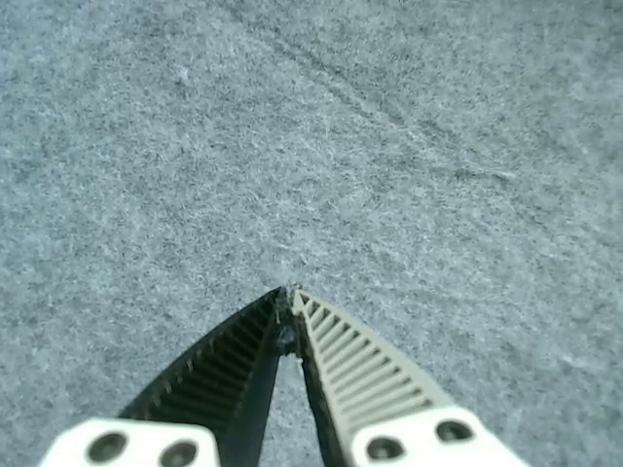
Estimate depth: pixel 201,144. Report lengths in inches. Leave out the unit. 6.6
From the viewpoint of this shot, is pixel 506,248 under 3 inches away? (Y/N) N.
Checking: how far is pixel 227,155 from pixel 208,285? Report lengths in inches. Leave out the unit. 2.0
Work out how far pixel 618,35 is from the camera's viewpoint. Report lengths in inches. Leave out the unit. 6.6
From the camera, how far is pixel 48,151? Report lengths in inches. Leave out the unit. 6.6
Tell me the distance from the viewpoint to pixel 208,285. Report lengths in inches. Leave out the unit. 6.5
